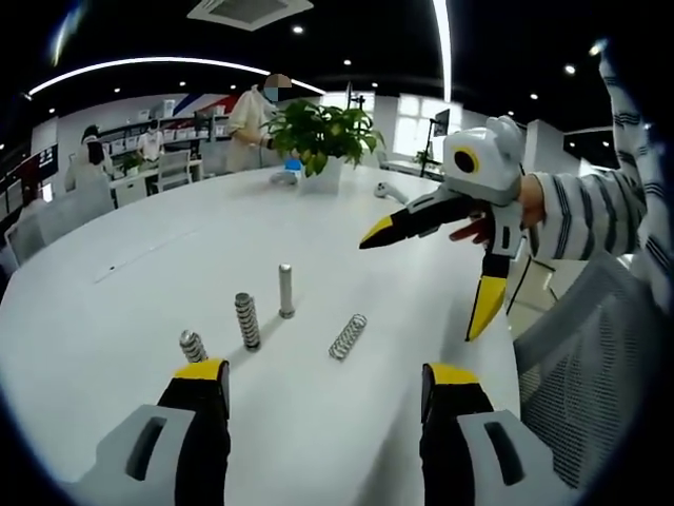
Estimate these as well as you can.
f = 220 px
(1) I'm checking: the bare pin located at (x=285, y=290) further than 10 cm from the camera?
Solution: Yep
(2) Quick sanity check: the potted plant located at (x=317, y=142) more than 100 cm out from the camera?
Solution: Nope
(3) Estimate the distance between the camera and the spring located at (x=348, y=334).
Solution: 20.2 cm
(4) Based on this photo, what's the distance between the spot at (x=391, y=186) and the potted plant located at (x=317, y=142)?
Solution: 29.1 cm
